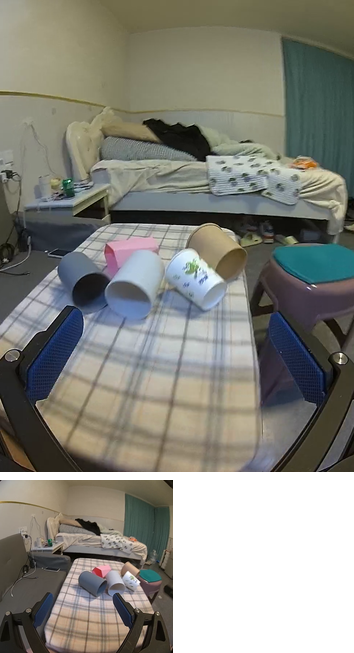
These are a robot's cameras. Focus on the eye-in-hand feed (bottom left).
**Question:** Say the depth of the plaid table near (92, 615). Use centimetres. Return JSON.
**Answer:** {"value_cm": 22.4}

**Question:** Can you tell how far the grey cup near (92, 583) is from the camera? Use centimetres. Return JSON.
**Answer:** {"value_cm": 28.6}

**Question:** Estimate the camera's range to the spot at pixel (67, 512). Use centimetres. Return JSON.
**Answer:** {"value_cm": 242.7}

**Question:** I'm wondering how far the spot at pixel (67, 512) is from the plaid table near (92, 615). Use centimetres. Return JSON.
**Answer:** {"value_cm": 310.4}

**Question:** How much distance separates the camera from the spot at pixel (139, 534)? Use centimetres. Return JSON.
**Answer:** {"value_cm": 265.2}

